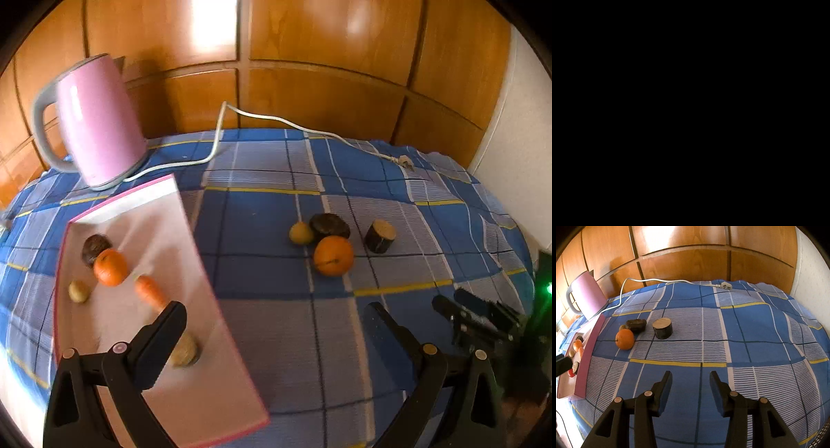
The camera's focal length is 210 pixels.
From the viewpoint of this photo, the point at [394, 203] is 29.5 centimeters away.
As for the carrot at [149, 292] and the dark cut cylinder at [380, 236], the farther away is the dark cut cylinder.
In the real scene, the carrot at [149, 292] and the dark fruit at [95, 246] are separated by 10.5 centimeters, point to point.
